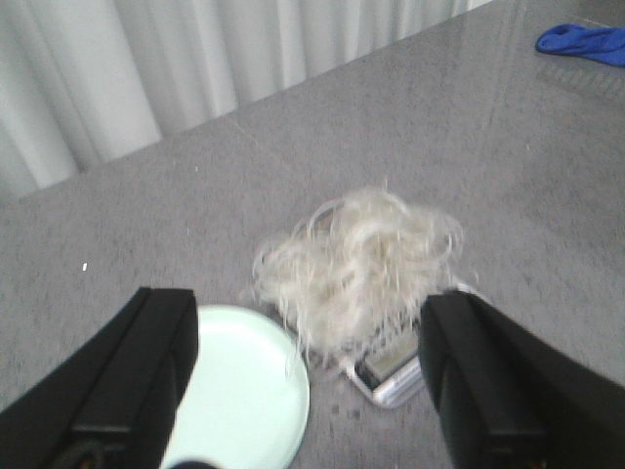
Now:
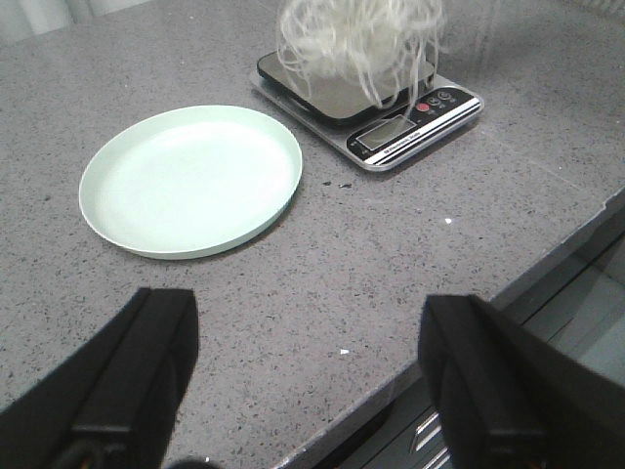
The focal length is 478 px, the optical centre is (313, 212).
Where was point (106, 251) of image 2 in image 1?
out of view
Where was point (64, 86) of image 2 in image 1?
[67, 263]
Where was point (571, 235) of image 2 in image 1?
out of view
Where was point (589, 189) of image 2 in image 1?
hidden
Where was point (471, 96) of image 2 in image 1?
hidden
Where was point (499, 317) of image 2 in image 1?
on the gripper
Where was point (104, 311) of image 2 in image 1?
out of view
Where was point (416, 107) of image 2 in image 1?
hidden
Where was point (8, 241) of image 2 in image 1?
out of view
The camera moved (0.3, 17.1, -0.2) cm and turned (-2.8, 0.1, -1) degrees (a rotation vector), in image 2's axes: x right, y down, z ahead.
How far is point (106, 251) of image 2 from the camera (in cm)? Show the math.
Match in image 1: out of view, so can't triangulate
Depth by eye ≈ 37.2 cm
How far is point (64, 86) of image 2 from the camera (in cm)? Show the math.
Match in image 1: (67, 263)
Lens distortion: small
Without the rotation = (67, 263) rotated by (2.8, -0.1, 1) degrees = (66, 235)
Parallax in y = 235 − 86 = 149 px
Pixels from centre = 235 − 212 = 23 px
Depth = (focal length × move down − pixels from centre × move ahead) / parallax = (478 × 17.1 − 23 × (-0.2)) / 149 = (8173.8 − (-4.6)) / 149 = 8178.4 / 149 = 54.9 cm
